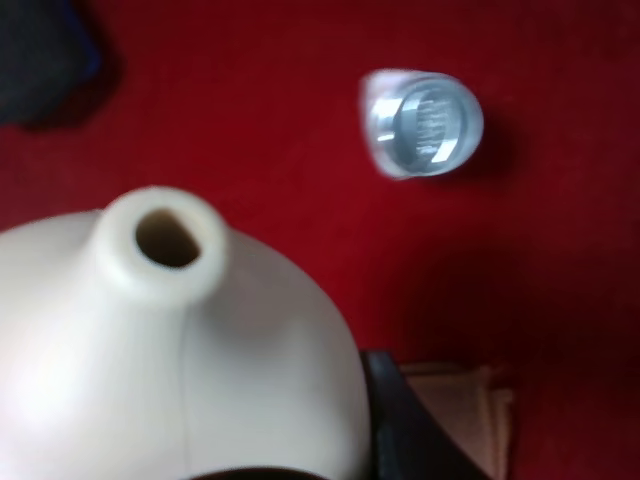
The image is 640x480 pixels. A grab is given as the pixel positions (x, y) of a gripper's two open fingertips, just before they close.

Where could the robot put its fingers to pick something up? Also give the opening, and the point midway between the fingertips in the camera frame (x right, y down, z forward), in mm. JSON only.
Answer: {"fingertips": [[389, 191], [445, 46]], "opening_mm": 55, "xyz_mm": [36, -45, 222]}

